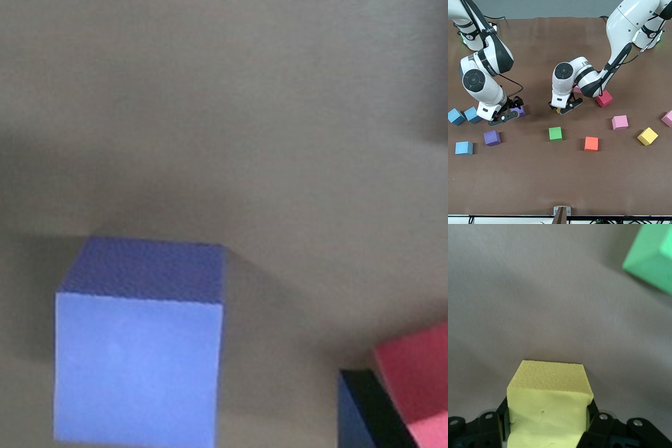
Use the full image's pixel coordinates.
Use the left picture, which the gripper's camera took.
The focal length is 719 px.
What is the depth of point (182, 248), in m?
0.301
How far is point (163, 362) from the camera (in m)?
0.254
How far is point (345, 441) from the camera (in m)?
0.144
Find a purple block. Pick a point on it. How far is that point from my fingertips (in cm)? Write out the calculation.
Where the fingertips would meet: pixel (127, 384), depth: about 16.4 cm
Purple block: pixel (139, 339), depth: about 25.3 cm
Forward = object depth - fingertip depth = 25.3 - 16.4 = 8.9 cm
Right of the fingertips: about -0.2 cm
Down from the fingertips: about 1.7 cm
Total distance = sqrt(forward^2 + right^2 + down^2) = sqrt(8.9^2 + (-0.2)^2 + 1.7^2) = 9.1 cm
